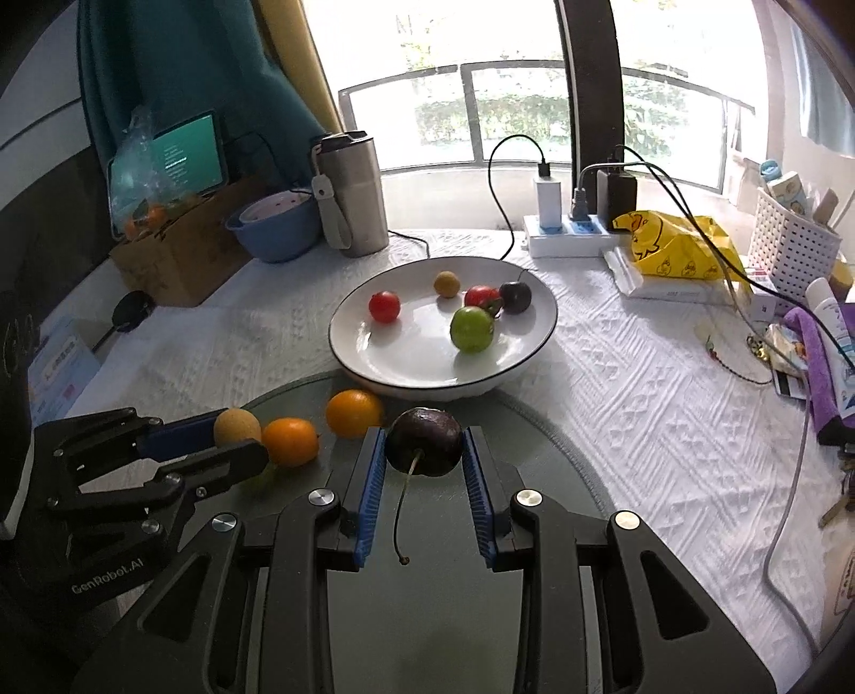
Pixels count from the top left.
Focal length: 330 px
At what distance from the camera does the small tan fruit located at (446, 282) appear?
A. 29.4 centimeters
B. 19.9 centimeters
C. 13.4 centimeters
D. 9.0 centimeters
A.
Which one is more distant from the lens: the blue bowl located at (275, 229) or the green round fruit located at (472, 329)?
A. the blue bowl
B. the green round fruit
A.
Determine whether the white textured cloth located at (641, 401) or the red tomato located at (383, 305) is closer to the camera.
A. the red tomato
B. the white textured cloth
B.
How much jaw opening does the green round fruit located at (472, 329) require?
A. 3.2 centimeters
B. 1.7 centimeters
A.
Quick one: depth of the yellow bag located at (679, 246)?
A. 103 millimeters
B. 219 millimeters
B.
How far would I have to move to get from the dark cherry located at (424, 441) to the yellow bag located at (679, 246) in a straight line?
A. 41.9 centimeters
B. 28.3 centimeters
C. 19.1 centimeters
B.
